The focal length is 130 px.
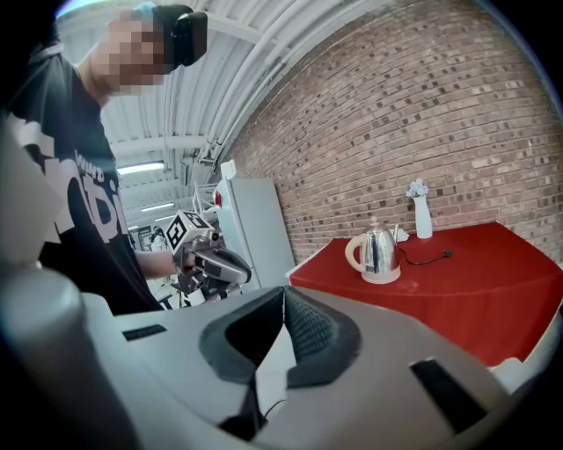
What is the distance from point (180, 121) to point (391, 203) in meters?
2.943

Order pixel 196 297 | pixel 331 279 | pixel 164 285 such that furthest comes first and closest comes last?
1. pixel 164 285
2. pixel 196 297
3. pixel 331 279

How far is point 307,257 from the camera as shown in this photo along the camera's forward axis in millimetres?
1421

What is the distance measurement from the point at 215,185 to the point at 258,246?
5.284 feet

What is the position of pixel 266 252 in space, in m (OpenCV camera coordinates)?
(-0.148, 0.306, 1.273)

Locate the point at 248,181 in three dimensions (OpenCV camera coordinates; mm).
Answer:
(-329, -392, 1253)

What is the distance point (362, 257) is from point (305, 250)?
995 millimetres

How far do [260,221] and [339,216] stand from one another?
720 mm

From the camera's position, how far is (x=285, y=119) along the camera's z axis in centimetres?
119.9

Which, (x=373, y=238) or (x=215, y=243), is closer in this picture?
(x=215, y=243)

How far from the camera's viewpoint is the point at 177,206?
4.000 m

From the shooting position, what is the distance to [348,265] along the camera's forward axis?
0.609 metres

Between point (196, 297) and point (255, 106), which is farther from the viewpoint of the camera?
point (255, 106)

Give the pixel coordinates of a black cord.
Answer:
(447, 253)

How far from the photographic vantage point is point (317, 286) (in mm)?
561

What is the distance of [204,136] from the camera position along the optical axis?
2.092 m

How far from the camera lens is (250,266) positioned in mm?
1132

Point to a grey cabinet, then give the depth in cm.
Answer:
(256, 229), 123.8 cm

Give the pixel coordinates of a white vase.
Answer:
[422,215]

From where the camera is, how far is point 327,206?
43.88 inches
